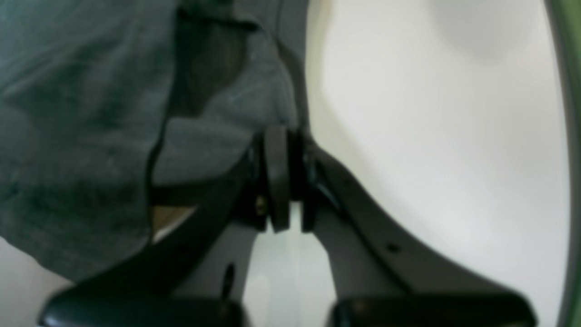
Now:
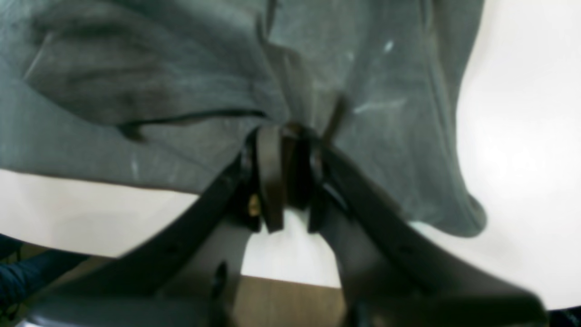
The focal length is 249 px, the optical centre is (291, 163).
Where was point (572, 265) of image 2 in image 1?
out of view
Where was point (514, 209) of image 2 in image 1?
out of view
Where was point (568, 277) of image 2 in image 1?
out of view
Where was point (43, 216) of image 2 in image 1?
out of view
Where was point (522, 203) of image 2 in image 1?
out of view
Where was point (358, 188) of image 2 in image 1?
on the gripper
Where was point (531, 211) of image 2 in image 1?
out of view
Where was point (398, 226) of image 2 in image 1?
on the gripper
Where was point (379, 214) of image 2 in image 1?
on the gripper
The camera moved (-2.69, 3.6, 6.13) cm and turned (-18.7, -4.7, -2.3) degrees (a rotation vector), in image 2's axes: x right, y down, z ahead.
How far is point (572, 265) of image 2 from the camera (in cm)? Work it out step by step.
Same point in image 1: out of view, so can't triangulate
Depth ≈ 11.0 cm
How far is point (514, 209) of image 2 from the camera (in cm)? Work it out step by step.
Same point in image 1: out of view, so can't triangulate
Depth ≈ 10.8 cm
